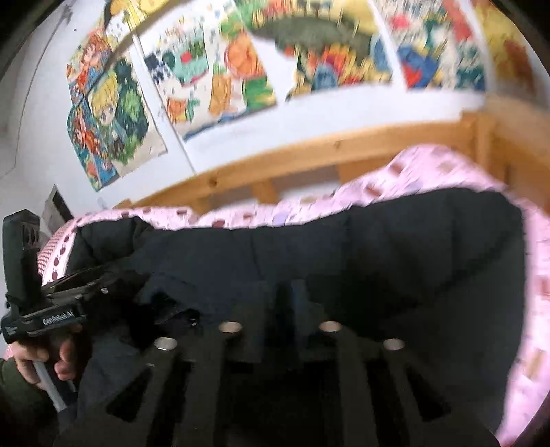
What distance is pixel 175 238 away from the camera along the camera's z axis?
0.567 feet

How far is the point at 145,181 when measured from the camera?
21.79 inches

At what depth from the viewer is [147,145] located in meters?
0.477

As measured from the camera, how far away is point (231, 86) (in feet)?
1.199

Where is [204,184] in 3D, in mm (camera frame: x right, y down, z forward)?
(-166, -108, 458)

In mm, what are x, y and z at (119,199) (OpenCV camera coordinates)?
(-580, -118, 618)

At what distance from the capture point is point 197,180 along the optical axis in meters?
0.457

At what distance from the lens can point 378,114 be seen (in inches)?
13.81

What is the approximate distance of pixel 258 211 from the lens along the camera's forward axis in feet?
0.787

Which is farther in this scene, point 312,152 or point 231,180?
point 231,180

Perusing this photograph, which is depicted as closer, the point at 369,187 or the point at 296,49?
the point at 369,187

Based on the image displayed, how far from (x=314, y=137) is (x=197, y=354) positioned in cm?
43.9

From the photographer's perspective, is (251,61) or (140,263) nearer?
(140,263)

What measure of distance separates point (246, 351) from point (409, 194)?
143mm

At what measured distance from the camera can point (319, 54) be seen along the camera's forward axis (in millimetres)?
298

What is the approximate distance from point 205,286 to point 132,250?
158mm

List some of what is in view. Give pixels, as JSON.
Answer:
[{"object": "pink sheet", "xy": [536, 275]}]

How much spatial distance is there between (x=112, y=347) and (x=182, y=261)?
96 millimetres
